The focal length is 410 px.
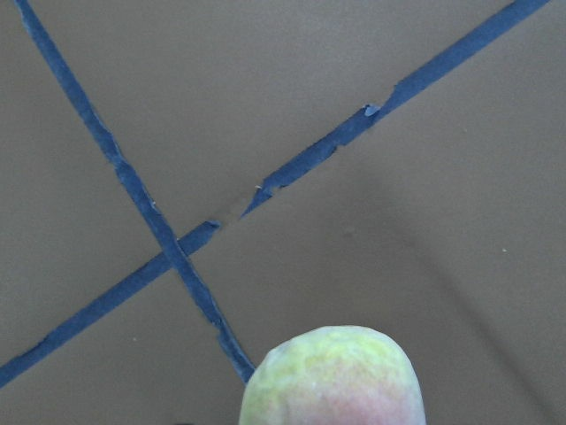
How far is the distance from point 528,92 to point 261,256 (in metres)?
0.148

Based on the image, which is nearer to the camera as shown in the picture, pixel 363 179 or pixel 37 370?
pixel 363 179

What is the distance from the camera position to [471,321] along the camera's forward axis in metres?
0.187

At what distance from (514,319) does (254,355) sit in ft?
0.404

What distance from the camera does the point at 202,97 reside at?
0.715ft

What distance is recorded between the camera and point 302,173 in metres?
0.206

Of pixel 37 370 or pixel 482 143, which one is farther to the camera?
pixel 37 370

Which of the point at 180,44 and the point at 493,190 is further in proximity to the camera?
the point at 180,44

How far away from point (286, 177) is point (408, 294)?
3.22 inches

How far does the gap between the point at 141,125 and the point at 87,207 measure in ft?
0.181

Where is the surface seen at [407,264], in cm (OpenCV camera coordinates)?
(5.8, 2.5, 19.4)

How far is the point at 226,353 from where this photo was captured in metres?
0.208

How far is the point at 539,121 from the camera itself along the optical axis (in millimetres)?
186

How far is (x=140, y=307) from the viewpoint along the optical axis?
21.8cm

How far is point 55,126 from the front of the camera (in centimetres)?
23.4

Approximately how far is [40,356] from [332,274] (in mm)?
169

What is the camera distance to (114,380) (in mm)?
218

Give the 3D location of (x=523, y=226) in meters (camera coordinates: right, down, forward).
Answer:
(0.109, 0.007, 0.186)

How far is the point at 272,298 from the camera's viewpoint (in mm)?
205

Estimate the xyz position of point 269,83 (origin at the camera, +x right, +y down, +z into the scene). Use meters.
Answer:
(-0.008, -0.066, 0.211)

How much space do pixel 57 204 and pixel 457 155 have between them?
0.215 meters
